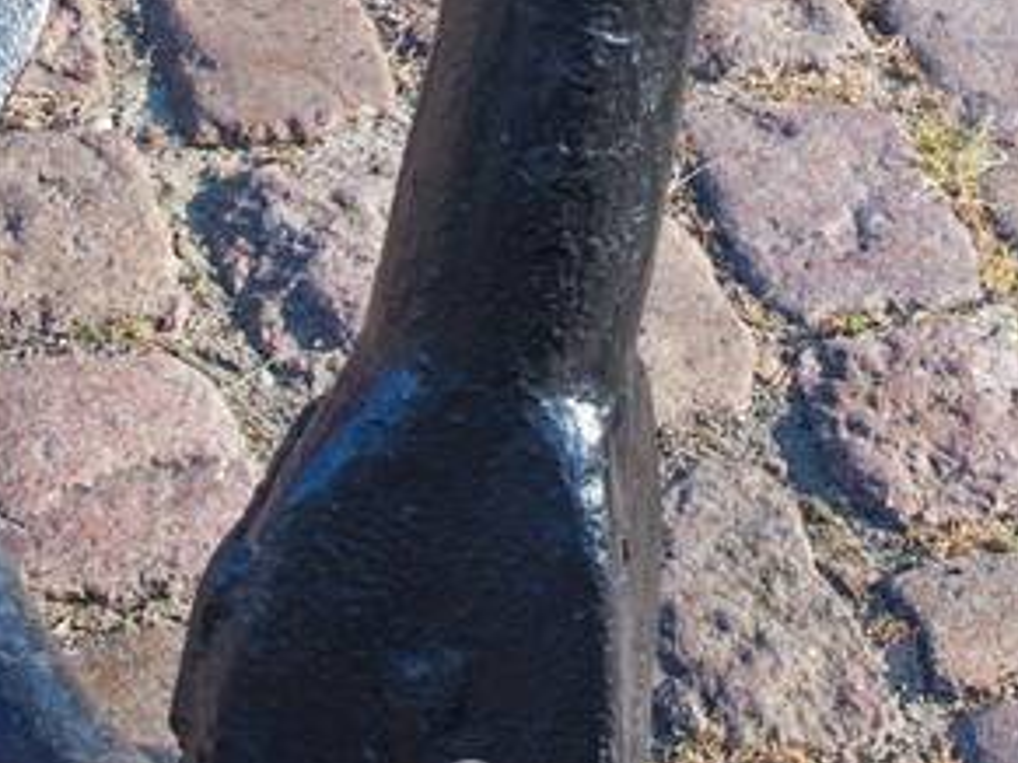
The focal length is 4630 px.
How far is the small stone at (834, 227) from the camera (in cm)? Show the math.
Opposite edges: (711, 231), (968, 231)
Real span: about 18.4 cm
Span in pixels = 968 - 711 = 257 px
Depth = focal length * real span / span in pixels = 4630 * 18.4 / 257 = 331.5 cm
